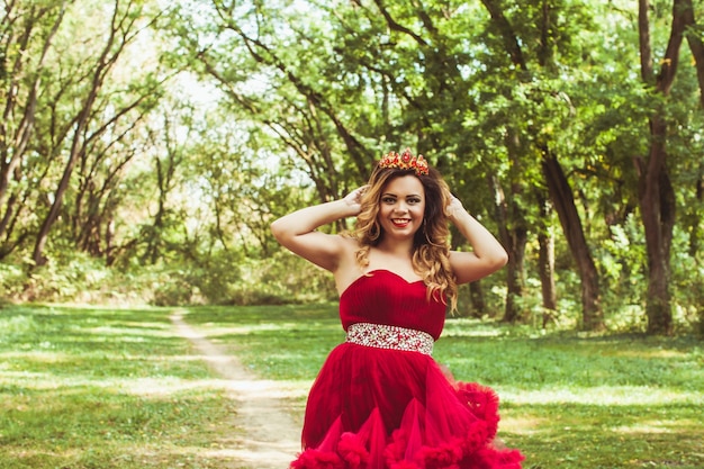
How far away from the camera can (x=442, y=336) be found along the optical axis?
24219 mm

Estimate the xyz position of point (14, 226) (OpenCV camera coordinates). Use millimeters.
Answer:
(-14358, -334, 40125)

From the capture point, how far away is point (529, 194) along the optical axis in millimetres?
27125

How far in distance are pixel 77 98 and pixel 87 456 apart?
34442 mm

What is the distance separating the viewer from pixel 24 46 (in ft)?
93.6

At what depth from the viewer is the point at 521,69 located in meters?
20.7

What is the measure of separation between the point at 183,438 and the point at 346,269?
5.80 m

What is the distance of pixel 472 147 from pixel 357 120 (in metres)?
12.3

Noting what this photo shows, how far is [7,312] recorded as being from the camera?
28.6 meters

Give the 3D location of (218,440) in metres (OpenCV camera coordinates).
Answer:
(-1.35, 2.09, 9.59)

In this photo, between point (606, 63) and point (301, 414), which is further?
point (606, 63)

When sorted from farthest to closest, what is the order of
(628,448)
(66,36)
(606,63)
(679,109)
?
(66,36), (606,63), (679,109), (628,448)

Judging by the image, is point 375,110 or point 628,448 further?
point 375,110

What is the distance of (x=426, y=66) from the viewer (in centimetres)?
2252

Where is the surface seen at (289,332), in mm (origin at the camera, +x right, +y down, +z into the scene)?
(-1781, 2792, 26953)

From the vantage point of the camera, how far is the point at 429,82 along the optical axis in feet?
75.5

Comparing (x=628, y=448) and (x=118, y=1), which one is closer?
(x=628, y=448)

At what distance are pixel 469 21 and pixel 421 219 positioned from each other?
19.3 meters

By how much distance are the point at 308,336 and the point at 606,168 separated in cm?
951

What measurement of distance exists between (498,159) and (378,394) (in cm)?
1806

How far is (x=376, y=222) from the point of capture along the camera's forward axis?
4.53m

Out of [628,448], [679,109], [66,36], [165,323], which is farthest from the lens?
[66,36]

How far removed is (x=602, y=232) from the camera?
1423 inches
